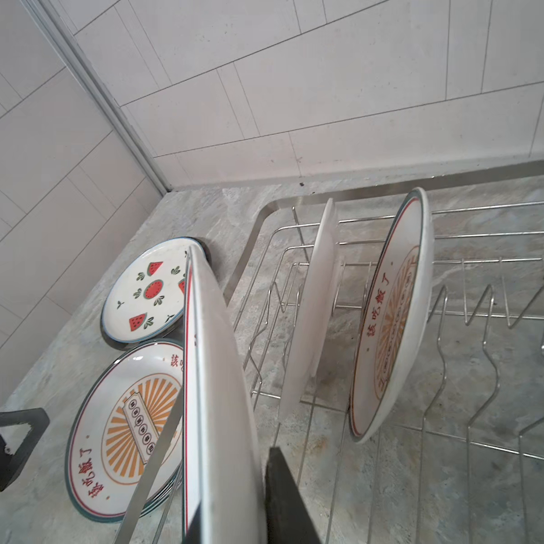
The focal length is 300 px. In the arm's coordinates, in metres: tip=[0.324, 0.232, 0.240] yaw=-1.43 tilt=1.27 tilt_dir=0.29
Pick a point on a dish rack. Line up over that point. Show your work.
Dish rack: at (532, 435)
Going straight down, the gripper lands at: (239, 468)
Gap right in the image: about 0.147 m
Gap up in the image: about 0.060 m
Image right, in the arm's axes = (cos(yaw), sin(yaw)) = (cos(-1.43), sin(-1.43)) = (0.140, -0.990)
Image up, in the arm's axes = (-sin(yaw), cos(yaw)) = (0.990, 0.140)
Move = gap right * image right + gap up * image up = 0.147 * (0.140, -0.990) + 0.060 * (0.990, 0.140) = (0.080, -0.137) m
New position = tip + move = (0.324, 0.232) + (0.080, -0.137) = (0.404, 0.095) m
Length of the move = sqrt(0.080^2 + (-0.137)^2) = 0.159 m
Already lined up (within 0.02 m)? 0.159 >= 0.02, so no
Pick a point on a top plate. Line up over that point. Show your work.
Top plate: at (143, 310)
Going straight down, the gripper lands at: (239, 468)
Gap right in the image: about -0.269 m
Gap up in the image: about 0.309 m
Image right, in the arm's axes = (cos(yaw), sin(yaw)) = (cos(-1.43), sin(-1.43)) = (0.140, -0.990)
Image up, in the arm's axes = (-sin(yaw), cos(yaw)) = (0.990, 0.140)
Move = gap right * image right + gap up * image up = -0.269 * (0.140, -0.990) + 0.309 * (0.990, 0.140) = (0.268, 0.310) m
New position = tip + move = (0.324, 0.232) + (0.268, 0.310) = (0.592, 0.542) m
Length of the move = sqrt(0.268^2 + 0.310^2) = 0.410 m
Already lined up (within 0.02 m)? 0.410 >= 0.02, so no
